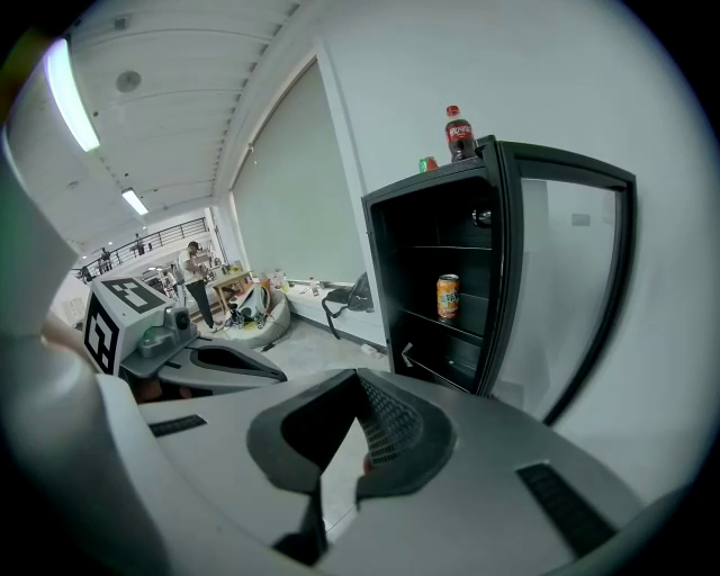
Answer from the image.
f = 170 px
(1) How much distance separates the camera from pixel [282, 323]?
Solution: 1.89m.
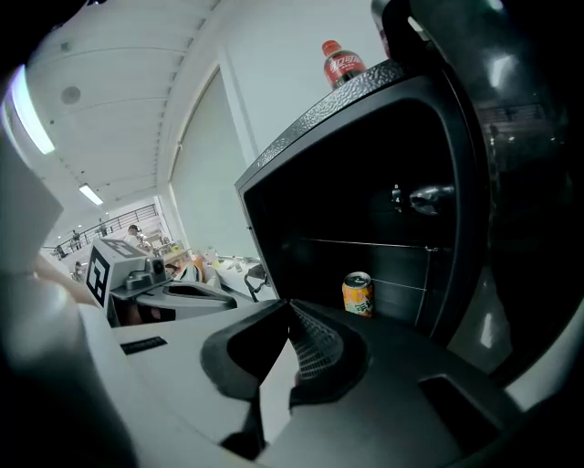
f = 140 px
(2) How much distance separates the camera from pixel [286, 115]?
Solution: 0.51m.
